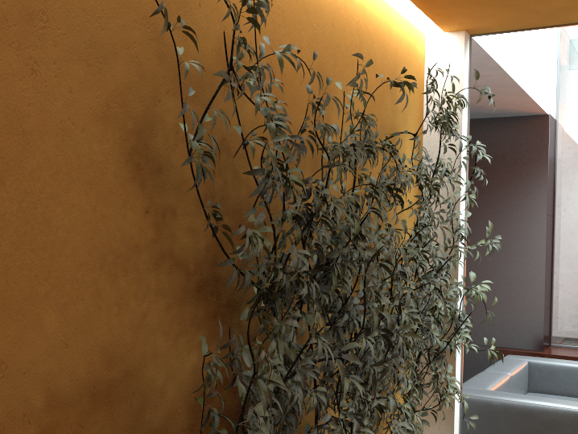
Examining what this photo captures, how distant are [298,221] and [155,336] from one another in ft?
2.40

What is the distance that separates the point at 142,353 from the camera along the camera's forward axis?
219 centimetres

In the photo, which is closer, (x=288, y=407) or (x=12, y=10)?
(x=12, y=10)

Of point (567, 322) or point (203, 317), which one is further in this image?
point (567, 322)

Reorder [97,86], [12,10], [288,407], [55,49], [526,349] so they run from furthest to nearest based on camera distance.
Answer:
1. [526,349]
2. [288,407]
3. [97,86]
4. [55,49]
5. [12,10]

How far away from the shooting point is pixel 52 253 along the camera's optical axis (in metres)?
1.87

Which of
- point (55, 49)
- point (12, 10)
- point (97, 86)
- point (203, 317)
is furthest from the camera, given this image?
point (203, 317)

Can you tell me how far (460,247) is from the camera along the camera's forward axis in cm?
412

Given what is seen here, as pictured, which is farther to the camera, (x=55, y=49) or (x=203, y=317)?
(x=203, y=317)

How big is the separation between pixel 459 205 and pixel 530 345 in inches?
135

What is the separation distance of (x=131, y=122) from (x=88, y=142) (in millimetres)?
195

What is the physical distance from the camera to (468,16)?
418cm

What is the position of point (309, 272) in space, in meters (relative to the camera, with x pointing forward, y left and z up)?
(2.60, -0.07, -0.20)

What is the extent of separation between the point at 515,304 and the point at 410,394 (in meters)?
4.21

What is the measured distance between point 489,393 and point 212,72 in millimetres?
3298

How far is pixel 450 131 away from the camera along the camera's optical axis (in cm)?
386

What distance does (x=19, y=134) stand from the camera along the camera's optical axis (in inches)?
70.0

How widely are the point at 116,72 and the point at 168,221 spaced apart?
497mm

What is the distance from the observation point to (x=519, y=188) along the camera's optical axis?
24.1ft

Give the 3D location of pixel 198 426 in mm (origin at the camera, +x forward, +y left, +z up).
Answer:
(2448, 314, -725)

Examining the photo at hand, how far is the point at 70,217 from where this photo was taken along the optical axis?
193 centimetres

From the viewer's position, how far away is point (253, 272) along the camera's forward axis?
2.42m

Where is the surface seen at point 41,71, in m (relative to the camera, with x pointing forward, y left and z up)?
(1.84, 0.63, 0.37)
